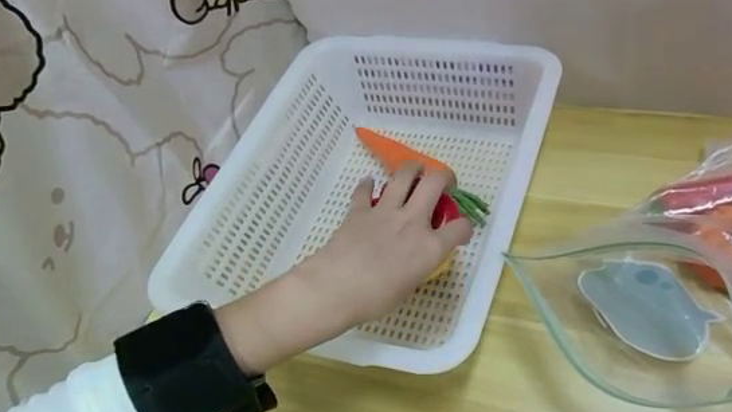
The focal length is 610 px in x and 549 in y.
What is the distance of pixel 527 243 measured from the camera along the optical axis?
20.88 inches

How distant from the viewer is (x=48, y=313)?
52.2cm

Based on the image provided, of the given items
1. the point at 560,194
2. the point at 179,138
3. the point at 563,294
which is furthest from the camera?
the point at 179,138

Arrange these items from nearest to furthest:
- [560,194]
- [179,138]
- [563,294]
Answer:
[563,294] → [560,194] → [179,138]

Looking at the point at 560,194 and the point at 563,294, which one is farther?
the point at 560,194

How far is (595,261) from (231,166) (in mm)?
330

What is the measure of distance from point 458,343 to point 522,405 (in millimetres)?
107

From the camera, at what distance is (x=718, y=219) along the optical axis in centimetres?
45.1

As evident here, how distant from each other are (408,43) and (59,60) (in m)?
0.298

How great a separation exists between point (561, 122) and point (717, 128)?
0.505ft

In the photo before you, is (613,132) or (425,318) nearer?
(425,318)

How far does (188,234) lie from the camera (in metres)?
0.530

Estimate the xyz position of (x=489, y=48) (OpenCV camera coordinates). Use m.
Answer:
(0.117, -0.165, 0.569)

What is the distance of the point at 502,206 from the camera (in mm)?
459

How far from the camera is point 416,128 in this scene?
2.186 feet

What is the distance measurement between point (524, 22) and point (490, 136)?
0.136m

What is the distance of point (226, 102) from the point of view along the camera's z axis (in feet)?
2.256

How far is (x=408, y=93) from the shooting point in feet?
2.121

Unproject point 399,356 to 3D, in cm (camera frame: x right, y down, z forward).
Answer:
(2.3, 11.3, 41.4)

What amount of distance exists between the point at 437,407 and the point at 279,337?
0.208 metres

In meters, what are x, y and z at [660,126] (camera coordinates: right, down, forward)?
(0.294, -0.088, 0.582)

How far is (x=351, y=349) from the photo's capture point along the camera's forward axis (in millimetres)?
434
